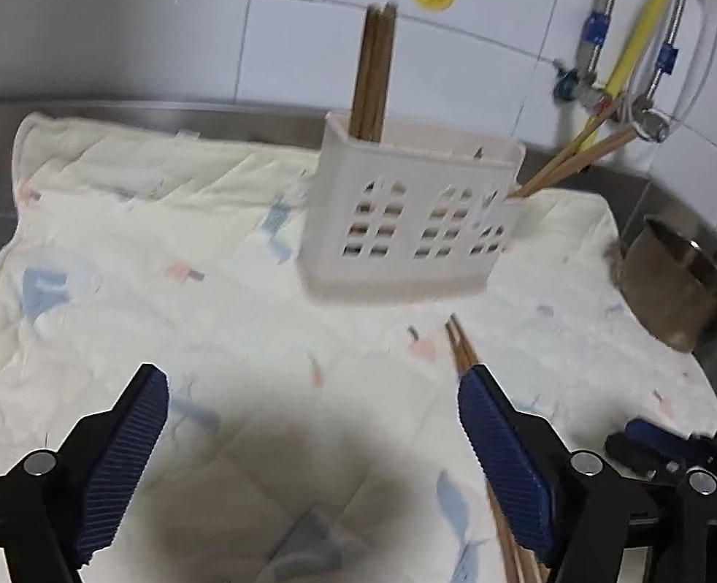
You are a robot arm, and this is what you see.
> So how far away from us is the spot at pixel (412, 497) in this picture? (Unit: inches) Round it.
10 inches, roughly.
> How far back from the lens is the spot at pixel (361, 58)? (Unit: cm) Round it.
I'd say 23 centimeters.
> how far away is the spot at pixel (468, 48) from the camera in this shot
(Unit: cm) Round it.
Maybe 42 centimeters.
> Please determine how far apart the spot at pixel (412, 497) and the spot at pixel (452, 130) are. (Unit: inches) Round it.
Roughly 12 inches in a straight line.
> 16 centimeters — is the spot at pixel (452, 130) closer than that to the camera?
No.
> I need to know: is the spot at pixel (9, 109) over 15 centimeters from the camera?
Yes.
